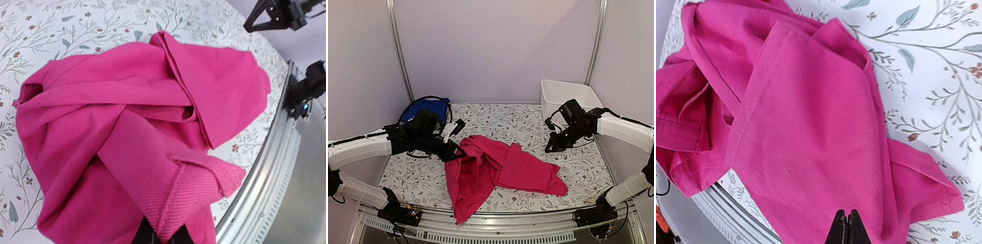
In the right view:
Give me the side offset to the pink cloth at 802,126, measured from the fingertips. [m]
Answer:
0.041 to the left
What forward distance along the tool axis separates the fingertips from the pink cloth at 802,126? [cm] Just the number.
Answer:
10.5
